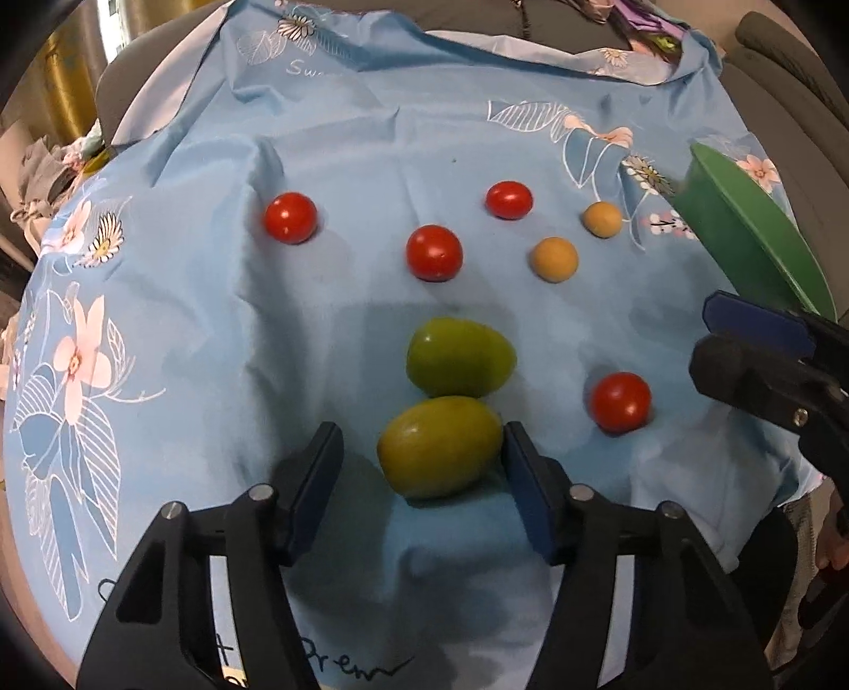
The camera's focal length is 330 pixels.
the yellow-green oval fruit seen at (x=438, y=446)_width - 0.043m
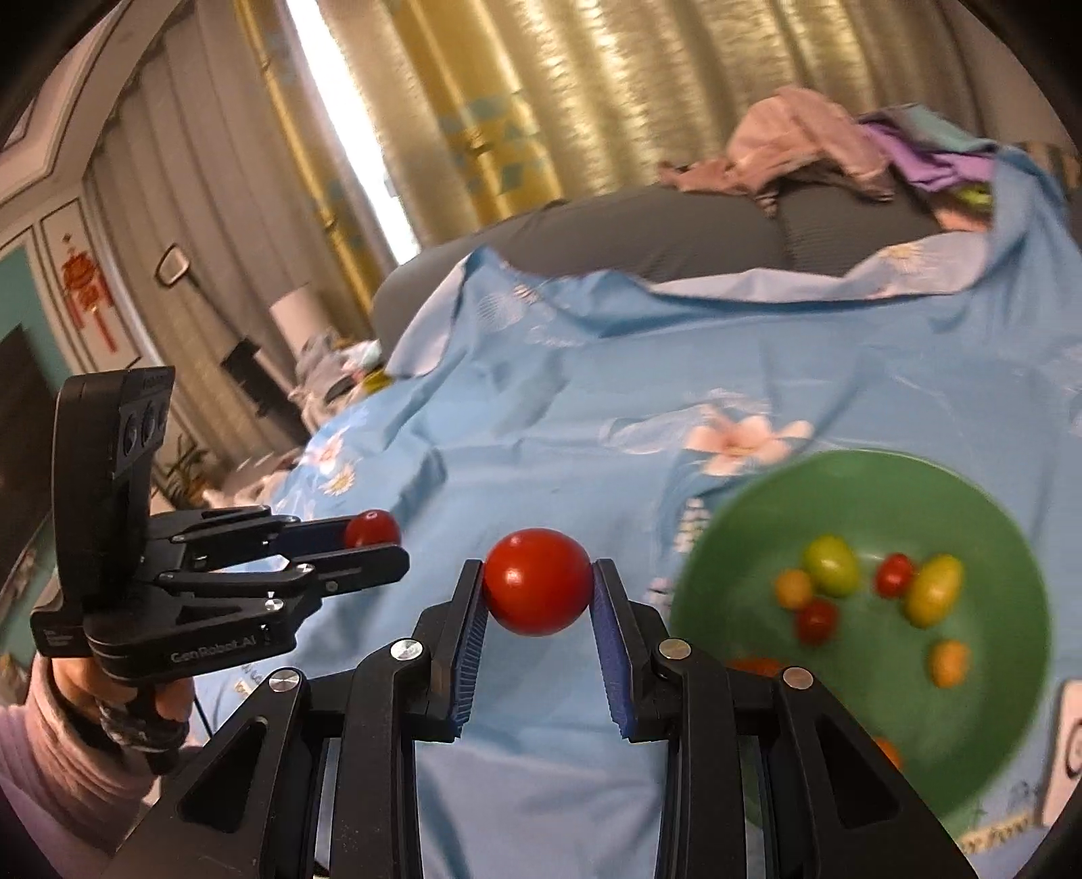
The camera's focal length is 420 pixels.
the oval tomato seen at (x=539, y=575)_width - 0.031m
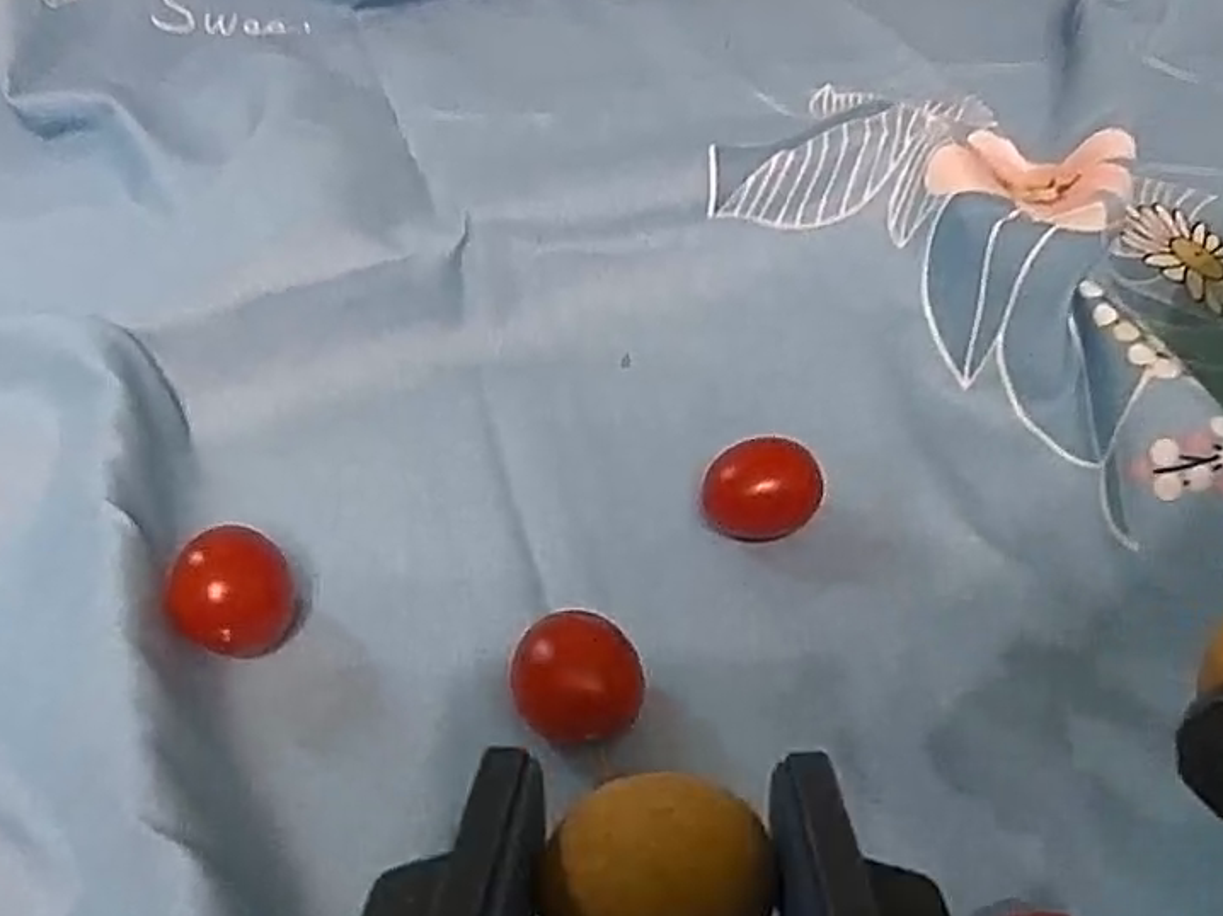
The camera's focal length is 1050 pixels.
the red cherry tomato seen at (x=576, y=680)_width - 0.028m
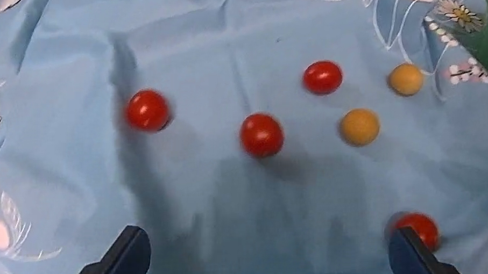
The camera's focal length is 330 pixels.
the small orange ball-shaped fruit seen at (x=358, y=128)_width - 0.028m
